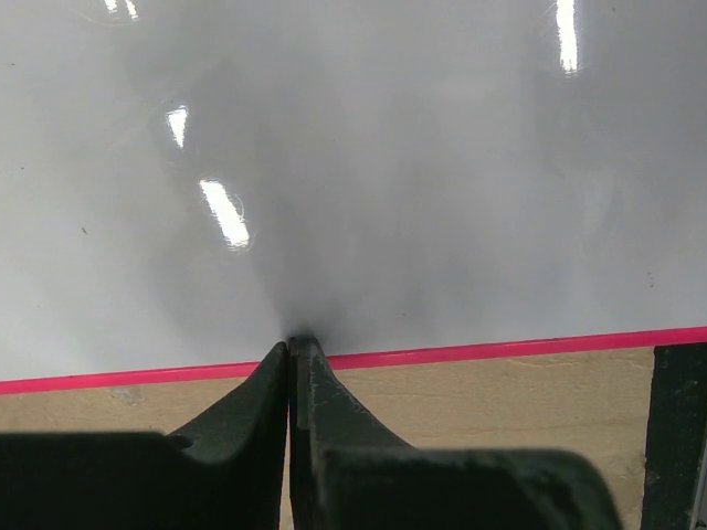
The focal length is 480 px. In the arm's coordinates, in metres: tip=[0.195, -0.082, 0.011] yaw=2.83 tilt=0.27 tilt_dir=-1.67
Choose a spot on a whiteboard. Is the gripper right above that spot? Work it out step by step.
Whiteboard: at (170, 181)
Going straight down, the gripper lands at: (298, 341)
Error right in the picture ≈ -0.034 m
Error up in the picture ≈ 0.052 m
Picture right, in the arm's axes = (cos(yaw), sin(yaw)) = (cos(2.83), sin(2.83)) = (-0.952, 0.307)
Picture up, in the arm's axes = (-sin(yaw), cos(yaw)) = (-0.307, -0.952)
Move = error right · picture right + error up · picture up = -0.034 · (-0.952, 0.307) + 0.052 · (-0.307, -0.952) = (0.016, -0.060) m
Goal = tip + move = (0.195, -0.082) + (0.016, -0.060) = (0.211, -0.142) m
Length of the move = √(0.016² + (-0.060)²) = 0.062 m
Lined up (within 0.02 m)? 0.062 ≥ 0.02, so no
